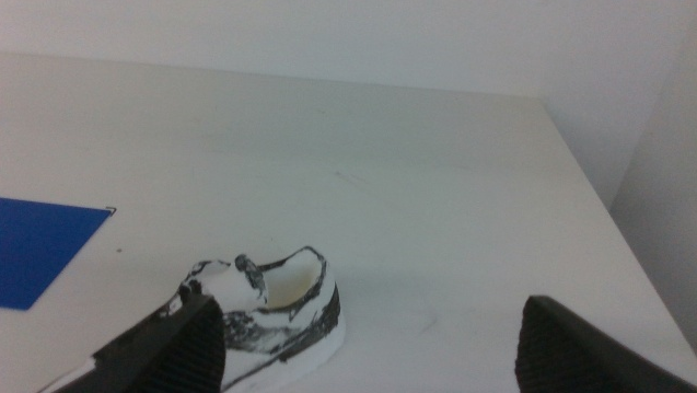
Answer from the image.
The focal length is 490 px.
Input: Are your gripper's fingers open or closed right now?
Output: The gripper's fingers are open, with a wide gap between them.
Input: need distance the shoe at (x=271, y=311) to the point at (x=37, y=251)
Measure in inches. Use a full sentence.
Output: The distance from the shoe at (x=271, y=311) to the point at (x=37, y=251) is 8.0in.
Input: please estimate depth for the shoe at (x=271, y=311)
Measure in inches. Use a full sentence.
Output: The z-distance from the camera to the shoe at (x=271, y=311) is 8.9in.
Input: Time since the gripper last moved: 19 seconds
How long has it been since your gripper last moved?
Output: It has been 19 seconds since my gripper last moved.
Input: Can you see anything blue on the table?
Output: Yes, there is a flat blue shape at the left edge.
Input: So how far away from us is the point at (x=37, y=251) in this picture, in inches? Use a full sentence.
Output: The point at (x=37, y=251) has a depth from the camera of 13.0in.
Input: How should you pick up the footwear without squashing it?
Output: Gently pinch the heel rim.
